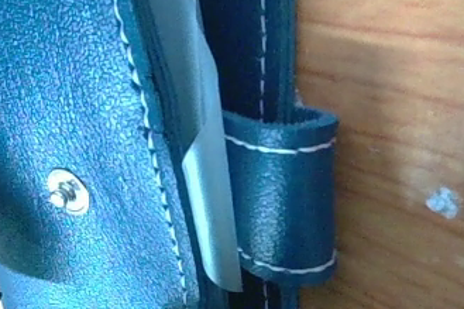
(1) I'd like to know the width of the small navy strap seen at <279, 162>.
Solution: About 1.3 centimetres across.
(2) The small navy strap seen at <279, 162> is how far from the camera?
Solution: Close to 7.2 centimetres.
